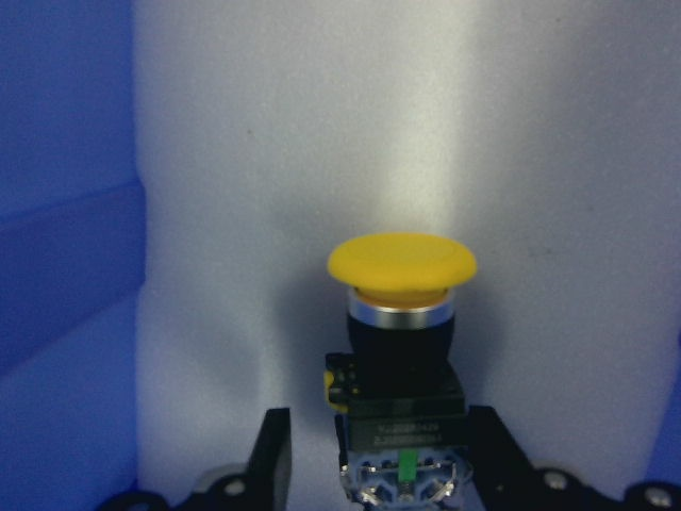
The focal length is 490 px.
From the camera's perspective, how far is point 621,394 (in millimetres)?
166

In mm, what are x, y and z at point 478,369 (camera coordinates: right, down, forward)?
(46, 39, 167)

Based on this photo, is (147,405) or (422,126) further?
(147,405)

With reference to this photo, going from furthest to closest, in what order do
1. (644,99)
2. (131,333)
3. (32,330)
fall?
(131,333), (644,99), (32,330)

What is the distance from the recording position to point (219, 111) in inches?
5.89

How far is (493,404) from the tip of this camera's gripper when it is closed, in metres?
0.042

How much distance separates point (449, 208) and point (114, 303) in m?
0.108

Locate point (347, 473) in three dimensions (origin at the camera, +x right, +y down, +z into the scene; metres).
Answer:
(0.001, 0.063, 0.144)

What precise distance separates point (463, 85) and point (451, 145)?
0.057 ft

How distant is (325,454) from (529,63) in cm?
14.5

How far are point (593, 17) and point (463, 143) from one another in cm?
4.8

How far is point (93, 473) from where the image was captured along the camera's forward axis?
0.152 meters

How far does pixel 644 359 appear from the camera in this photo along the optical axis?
16.2 cm

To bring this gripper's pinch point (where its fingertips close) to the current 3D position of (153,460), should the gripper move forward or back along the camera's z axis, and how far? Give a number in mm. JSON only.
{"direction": "forward", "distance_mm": 22}

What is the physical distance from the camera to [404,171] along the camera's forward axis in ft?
0.499

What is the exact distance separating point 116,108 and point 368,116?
72mm

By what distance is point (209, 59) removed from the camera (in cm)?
14.5

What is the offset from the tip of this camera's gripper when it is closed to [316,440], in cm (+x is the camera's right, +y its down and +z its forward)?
(-2.1, 0.9, 1.7)

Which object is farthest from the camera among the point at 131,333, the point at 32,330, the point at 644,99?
the point at 131,333

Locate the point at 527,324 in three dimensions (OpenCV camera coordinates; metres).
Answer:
(0.060, 0.022, 0.162)

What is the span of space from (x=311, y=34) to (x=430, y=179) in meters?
0.055

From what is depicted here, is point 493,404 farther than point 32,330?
Yes

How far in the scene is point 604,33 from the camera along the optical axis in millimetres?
138

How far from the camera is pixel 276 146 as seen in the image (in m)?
0.151

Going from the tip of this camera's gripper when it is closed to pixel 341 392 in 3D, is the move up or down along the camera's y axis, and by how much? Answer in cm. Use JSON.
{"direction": "up", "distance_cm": 1.9}

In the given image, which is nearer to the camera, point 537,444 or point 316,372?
point 537,444

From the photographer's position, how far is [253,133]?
151 mm
